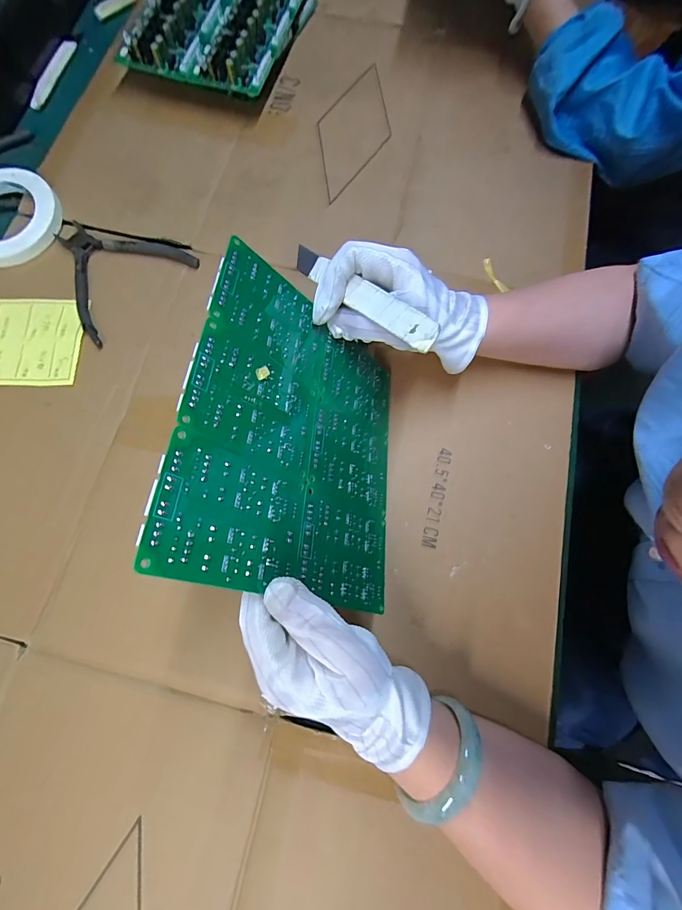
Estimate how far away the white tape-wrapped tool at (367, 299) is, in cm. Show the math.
Opposite edges: (297, 251), (433, 343)
True size parallel to the image plane ≈ 11.8 cm
Size in pixels = √((433 - 297)² + (343 - 251)²) = 164 px
Focal length ≈ 390 px
Depth = focal length · true size / size in pixels = 390 · 11.8 / 164 = 28.1 cm
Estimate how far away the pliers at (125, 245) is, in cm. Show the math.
Opposite edges: (85, 332), (190, 246)
True size parallel to the image plane ≈ 14.0 cm
Size in pixels = √((190 - 85)² + (332 - 246)²) = 136 px
Depth = focal length · true size / size in pixels = 390 · 14.0 / 136 = 40.1 cm
